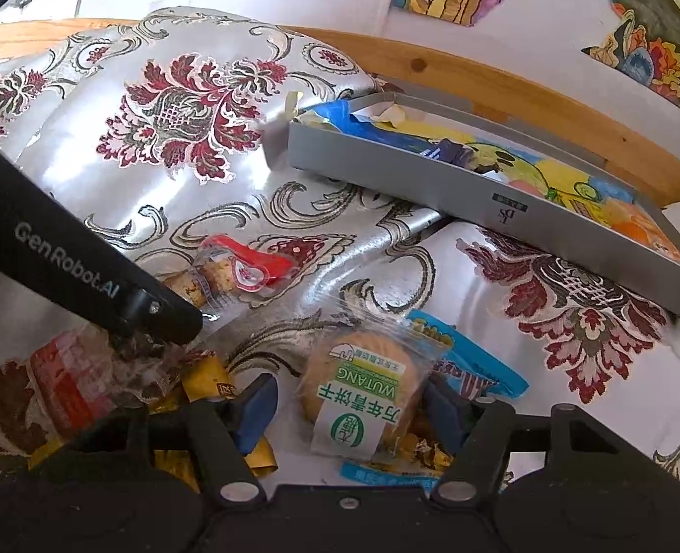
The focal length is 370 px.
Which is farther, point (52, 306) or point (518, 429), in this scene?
point (52, 306)

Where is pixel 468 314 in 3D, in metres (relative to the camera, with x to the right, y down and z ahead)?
(0.068, 0.020, 0.188)

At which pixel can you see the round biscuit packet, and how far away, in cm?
(365, 395), 13.5 cm

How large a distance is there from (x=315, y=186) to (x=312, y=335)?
152 mm

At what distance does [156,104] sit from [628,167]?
1.721 ft

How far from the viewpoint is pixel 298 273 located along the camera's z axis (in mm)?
191

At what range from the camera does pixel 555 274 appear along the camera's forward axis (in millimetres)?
202

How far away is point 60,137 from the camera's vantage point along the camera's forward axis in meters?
0.20

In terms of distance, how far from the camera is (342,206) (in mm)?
271

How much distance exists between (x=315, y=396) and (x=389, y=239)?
0.364 ft

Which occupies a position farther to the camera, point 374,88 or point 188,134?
point 374,88

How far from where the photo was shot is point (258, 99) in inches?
11.81

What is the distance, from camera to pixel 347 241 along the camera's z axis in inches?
7.96

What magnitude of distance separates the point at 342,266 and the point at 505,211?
0.11 metres

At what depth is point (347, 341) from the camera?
0.494 ft

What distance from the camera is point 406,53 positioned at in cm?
41.8

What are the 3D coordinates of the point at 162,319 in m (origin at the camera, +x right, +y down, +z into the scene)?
(-0.053, 0.012, 0.101)
